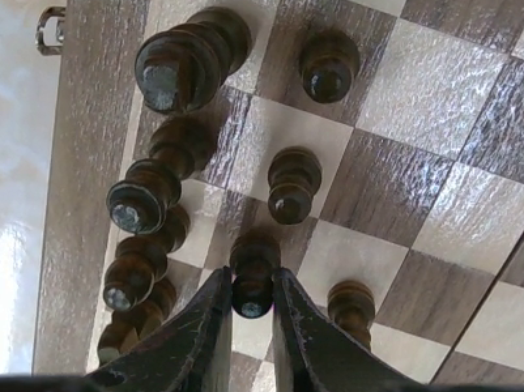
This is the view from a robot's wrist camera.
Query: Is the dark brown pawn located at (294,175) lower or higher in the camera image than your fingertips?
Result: higher
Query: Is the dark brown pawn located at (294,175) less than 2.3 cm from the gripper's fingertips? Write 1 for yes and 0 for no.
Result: 0
